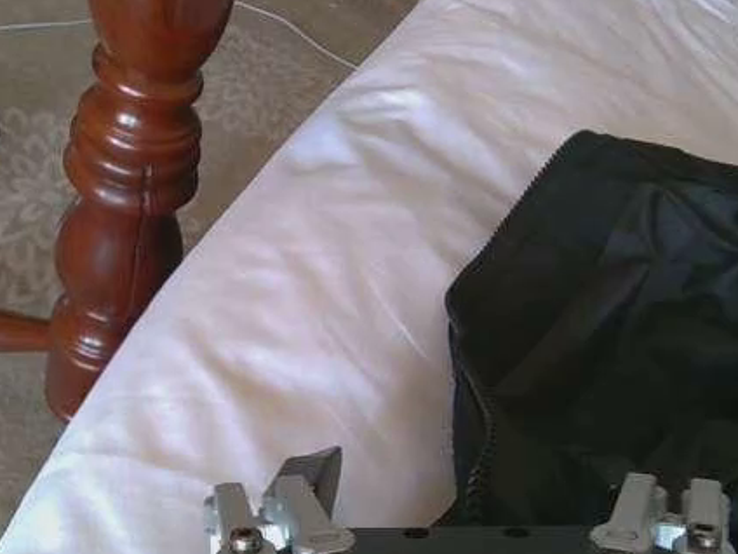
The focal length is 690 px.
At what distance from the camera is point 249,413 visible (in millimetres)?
244

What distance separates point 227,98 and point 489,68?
1082mm

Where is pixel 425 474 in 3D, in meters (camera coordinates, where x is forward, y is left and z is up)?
(0.251, -0.021, -0.073)

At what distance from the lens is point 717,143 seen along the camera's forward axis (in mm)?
609

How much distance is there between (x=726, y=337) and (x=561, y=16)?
0.462m

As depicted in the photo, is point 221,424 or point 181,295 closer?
point 221,424

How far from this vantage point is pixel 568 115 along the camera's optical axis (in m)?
0.520

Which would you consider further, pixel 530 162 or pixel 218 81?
pixel 218 81

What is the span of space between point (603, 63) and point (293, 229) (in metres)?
0.428

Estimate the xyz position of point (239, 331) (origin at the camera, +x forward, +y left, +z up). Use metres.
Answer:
(0.273, 0.050, -0.022)

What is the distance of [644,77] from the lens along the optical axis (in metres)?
0.658

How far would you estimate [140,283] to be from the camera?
25.13 inches

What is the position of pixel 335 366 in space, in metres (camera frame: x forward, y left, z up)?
(0.272, 0.013, -0.036)

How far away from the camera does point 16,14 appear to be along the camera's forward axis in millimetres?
1431

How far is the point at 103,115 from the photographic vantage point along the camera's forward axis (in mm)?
532

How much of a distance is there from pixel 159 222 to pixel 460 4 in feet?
1.082

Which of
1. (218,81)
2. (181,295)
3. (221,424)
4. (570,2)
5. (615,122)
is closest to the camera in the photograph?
(221,424)

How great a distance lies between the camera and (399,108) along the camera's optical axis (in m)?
0.458

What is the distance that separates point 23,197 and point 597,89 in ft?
2.975

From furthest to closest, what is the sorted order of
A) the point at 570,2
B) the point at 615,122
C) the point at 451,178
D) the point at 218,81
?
the point at 218,81 → the point at 570,2 → the point at 615,122 → the point at 451,178

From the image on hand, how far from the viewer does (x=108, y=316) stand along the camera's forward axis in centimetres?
66.6

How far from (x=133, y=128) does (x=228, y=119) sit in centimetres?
97.0

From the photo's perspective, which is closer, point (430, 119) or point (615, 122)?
point (430, 119)
